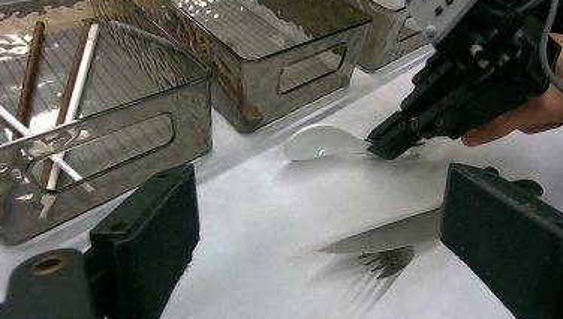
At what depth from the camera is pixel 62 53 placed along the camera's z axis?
337mm

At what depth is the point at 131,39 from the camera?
0.32 meters

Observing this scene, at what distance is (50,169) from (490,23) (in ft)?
0.99

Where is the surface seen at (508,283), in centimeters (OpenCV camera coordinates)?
(5.3, 2.9, 7.3)

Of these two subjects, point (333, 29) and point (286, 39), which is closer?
point (333, 29)

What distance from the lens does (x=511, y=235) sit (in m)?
0.07

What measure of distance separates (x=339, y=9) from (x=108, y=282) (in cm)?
33.3

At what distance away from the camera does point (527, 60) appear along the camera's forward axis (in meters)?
0.18

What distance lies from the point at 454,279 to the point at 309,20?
0.30 meters

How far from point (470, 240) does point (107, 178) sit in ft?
0.69

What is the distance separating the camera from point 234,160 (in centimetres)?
27.3

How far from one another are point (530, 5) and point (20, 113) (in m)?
0.37

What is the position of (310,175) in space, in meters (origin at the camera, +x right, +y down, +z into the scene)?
(0.025, 0.014, 0.272)

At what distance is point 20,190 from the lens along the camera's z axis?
0.598ft

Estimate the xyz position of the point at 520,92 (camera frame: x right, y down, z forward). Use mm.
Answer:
(149, -42, 196)

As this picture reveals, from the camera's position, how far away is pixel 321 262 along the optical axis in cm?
22.3

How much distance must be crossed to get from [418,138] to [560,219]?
0.20m

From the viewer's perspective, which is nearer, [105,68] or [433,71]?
[433,71]

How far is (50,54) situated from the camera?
332 mm

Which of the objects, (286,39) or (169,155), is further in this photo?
(286,39)

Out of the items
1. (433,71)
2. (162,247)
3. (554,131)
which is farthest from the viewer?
(554,131)

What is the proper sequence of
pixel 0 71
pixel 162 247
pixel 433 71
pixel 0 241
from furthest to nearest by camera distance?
pixel 0 71
pixel 433 71
pixel 0 241
pixel 162 247

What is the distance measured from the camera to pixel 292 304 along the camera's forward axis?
0.665 ft
